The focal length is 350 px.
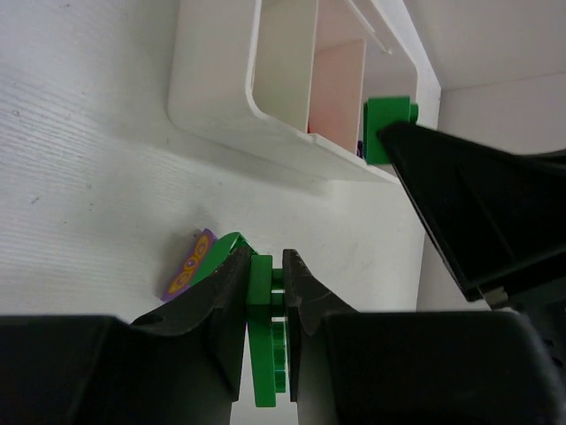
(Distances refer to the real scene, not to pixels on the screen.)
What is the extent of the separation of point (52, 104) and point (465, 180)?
8.52 inches

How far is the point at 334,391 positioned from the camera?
0.106ft

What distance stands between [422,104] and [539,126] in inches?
10.30

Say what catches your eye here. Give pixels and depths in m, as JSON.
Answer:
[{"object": "thin green brick", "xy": [263, 346], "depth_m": 0.126}, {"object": "purple brick", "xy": [187, 266], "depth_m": 0.251}, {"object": "tray", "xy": [231, 116], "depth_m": 0.199}]

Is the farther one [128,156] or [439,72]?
[439,72]

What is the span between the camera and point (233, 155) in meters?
0.299

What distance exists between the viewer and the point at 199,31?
21.9 centimetres

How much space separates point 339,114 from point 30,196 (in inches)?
10.43

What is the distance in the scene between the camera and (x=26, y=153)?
18.0 centimetres

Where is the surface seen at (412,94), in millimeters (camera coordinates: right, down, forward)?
(144, -139, 389)

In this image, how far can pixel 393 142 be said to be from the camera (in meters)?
0.159

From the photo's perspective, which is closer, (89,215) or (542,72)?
(89,215)

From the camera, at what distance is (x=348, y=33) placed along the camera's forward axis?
12.82 inches

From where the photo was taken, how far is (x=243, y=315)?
10.7cm

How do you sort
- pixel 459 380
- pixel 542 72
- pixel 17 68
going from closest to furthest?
pixel 459 380 → pixel 17 68 → pixel 542 72

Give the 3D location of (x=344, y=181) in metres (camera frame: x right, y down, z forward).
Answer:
(0.079, -0.047, 0.459)

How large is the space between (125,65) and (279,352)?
0.656ft

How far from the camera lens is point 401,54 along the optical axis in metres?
0.358
